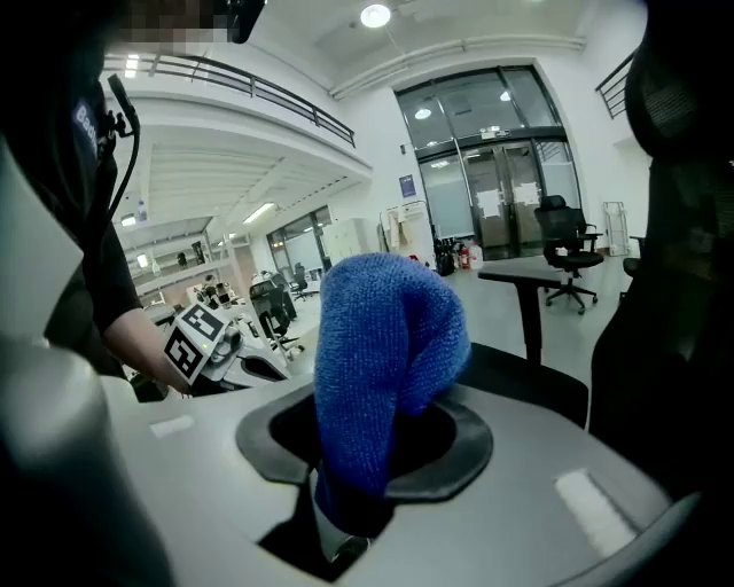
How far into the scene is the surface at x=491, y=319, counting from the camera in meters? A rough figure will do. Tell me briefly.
About 1.6 meters.

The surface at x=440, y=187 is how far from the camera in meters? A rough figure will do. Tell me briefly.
About 3.3 meters.

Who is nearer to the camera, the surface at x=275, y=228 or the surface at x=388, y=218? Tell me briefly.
The closer one is the surface at x=388, y=218.

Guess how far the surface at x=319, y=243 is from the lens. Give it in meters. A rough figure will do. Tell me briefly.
The depth is 5.1 meters.

